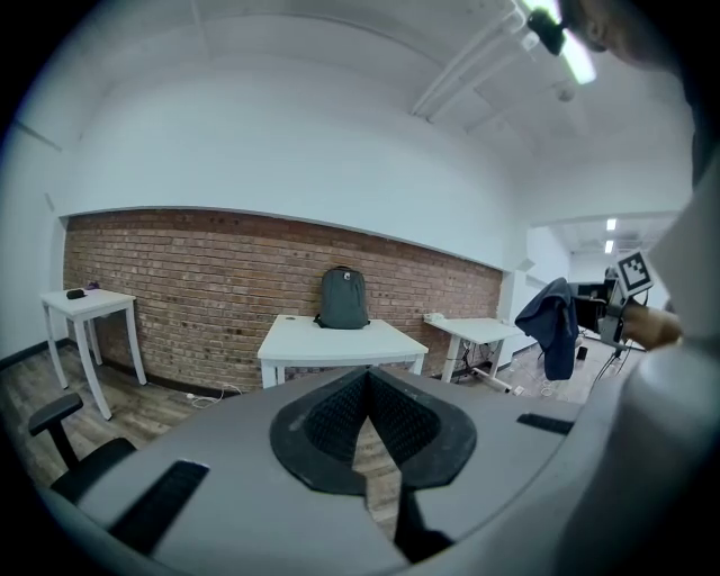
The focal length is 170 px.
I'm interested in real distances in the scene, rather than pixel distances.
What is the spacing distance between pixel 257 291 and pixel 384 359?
93.6 centimetres

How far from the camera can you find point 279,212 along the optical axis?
94.0 centimetres

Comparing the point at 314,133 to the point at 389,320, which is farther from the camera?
the point at 389,320

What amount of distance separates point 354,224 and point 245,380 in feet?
4.710

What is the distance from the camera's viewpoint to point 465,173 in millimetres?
1397

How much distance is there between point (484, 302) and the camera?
1.840 meters

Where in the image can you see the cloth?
(554, 324)

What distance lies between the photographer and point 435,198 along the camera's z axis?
1.295 meters

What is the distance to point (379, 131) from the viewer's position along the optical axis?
1070 millimetres

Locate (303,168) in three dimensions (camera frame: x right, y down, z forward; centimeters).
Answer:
(-38.4, -77.1, 94.5)

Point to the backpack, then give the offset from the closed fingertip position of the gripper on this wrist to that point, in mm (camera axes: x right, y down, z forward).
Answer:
[343, 298], offset (-118, 26, 904)

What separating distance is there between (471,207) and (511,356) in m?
2.228

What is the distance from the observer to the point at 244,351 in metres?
1.047

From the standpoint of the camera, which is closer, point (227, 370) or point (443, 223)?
point (227, 370)

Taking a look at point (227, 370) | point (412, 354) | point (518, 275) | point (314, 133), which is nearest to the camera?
point (412, 354)

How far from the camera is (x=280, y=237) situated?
108.8 cm

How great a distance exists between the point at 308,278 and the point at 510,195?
2.765m

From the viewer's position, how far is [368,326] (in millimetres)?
1122

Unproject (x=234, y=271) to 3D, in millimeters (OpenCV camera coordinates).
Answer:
(-872, -95, 998)
